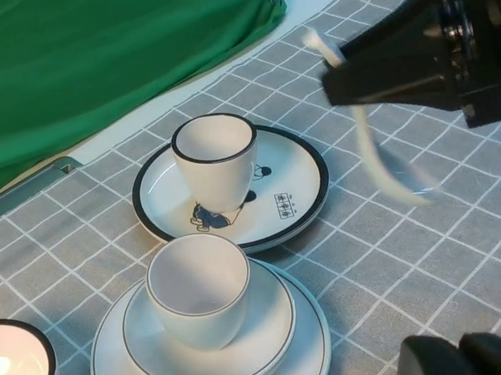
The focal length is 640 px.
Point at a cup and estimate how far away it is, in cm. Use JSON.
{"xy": [214, 149], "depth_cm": 57.5}
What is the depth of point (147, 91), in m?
0.77
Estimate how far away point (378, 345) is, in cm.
48.2
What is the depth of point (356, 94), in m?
0.37
